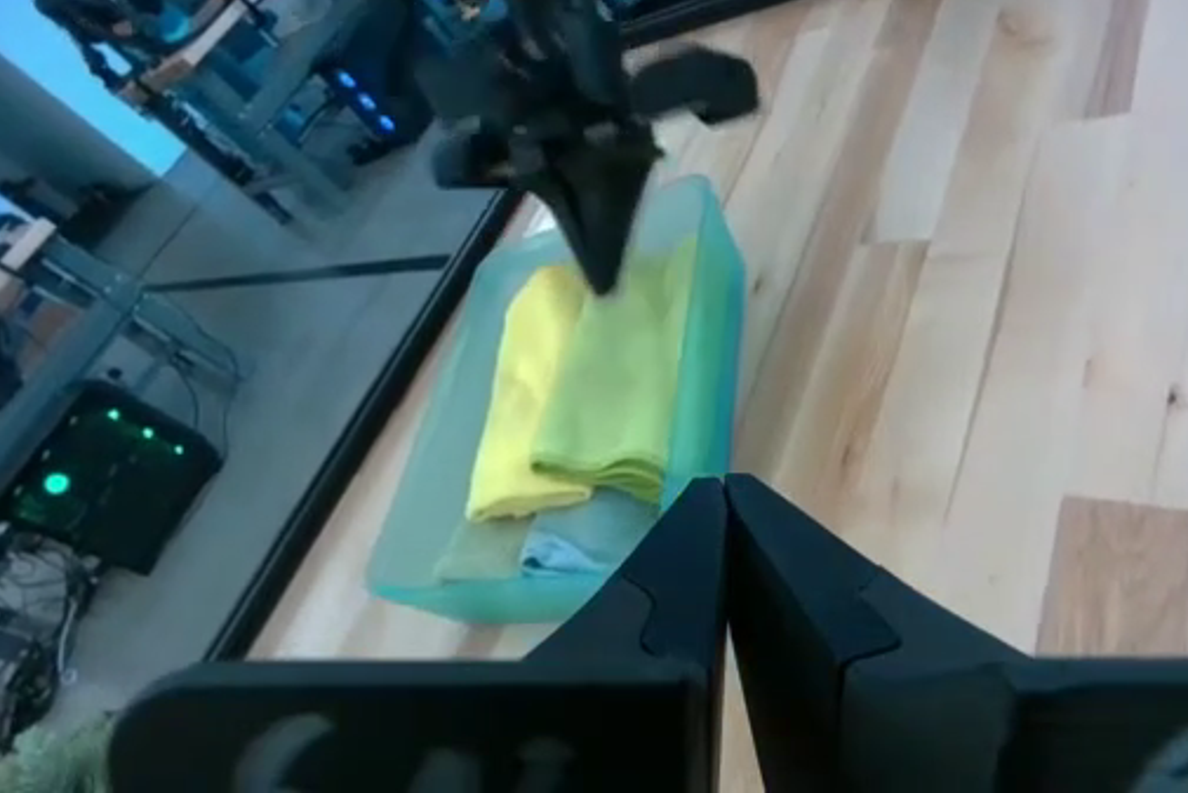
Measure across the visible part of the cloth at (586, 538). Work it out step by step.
Actual size ≈ 3.5 cm
Endpoints: (585, 505), (588, 573)
Apparent size = sqrt((588 - 585)^2 + (573 - 505)^2) = 68 px
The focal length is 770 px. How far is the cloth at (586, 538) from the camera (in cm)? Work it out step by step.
Depth = focal length * actual size / apparent size = 770 * 3.5 / 68 = 39.6 cm
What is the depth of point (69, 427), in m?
2.472
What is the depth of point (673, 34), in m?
0.741
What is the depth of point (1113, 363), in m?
0.329
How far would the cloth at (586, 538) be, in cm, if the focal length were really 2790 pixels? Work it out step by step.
Depth = focal length * actual size / apparent size = 2790 * 3.5 / 68 = 143.6 cm
